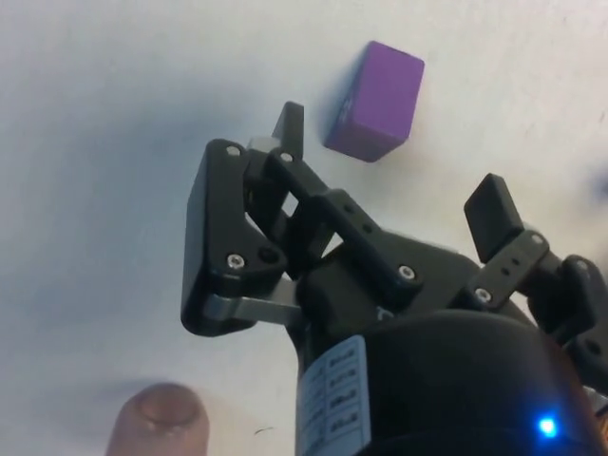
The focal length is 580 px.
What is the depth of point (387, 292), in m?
0.141
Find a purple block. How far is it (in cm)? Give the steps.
Location: (374, 121)
Edge pixels: (358, 158), (405, 54)
Size in pixels = √((405 - 358)² + (158 - 54)²) = 114 px
Physical size ≈ 5.6 cm
Depth = focal length × physical size / size in pixels = 580 × 5.6 / 114 = 28.5 cm
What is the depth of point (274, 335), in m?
0.384
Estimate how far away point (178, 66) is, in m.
0.276
